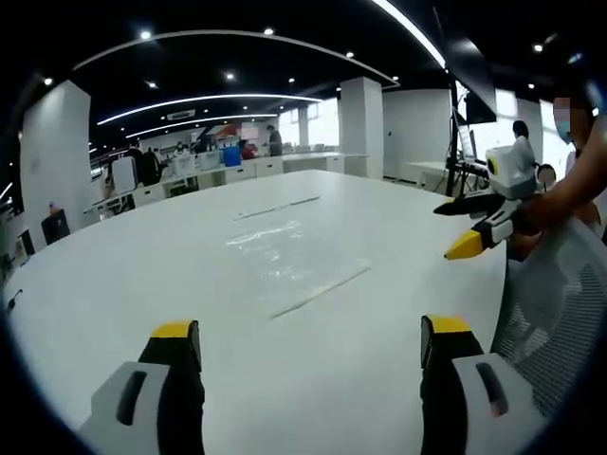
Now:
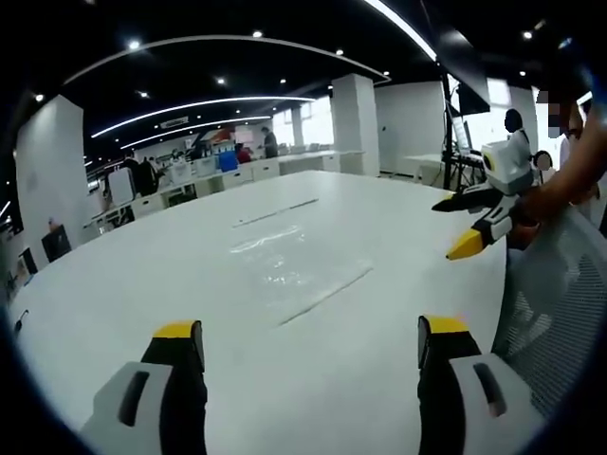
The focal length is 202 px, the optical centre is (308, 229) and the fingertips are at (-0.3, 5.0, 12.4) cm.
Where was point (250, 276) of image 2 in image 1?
[246, 269]
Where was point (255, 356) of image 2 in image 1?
[247, 350]
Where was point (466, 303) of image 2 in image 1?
[464, 307]
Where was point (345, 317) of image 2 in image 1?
[340, 314]
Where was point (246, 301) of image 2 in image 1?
[240, 294]
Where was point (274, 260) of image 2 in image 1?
[271, 254]
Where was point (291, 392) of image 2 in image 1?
[282, 388]
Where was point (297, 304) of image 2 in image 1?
[292, 299]
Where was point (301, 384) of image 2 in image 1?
[292, 380]
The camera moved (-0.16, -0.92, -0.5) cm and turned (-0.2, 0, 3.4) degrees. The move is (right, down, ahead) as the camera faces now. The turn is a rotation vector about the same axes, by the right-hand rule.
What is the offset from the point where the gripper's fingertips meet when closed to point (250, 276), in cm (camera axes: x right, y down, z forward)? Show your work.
Match in image 1: (246, 269)
Lens distortion: small
Corrected for the turn = (246, 269) rotated by (0.2, 0, -3.4) degrees = (249, 272)
Parallax in y = 272 - 276 = -4 px, too small to triangulate
Estimated depth ≈ 32.0 cm
Right of the camera ≈ -9.7 cm
Down from the camera ≈ 7.9 cm
From the fingertips = (right, down, depth) - fingertips = (-9.7, 7.9, 32.0) - (-0.3, 5.0, 12.4) = (-9.4, 2.9, 19.6) cm
Between the fingers? no
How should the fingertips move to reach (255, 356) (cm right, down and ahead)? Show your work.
Match in image 1: (247, 350)
Lens distortion: too large to triangulate
Estimated depth ≈ 18.0 cm
Right of the camera ≈ -5.7 cm
Down from the camera ≈ 13.8 cm
From the fingertips = (right, down, depth) - fingertips = (-5.7, 13.8, 18.0) - (-0.3, 5.0, 12.4) = (-5.4, 8.8, 5.6) cm
Between the fingers? no
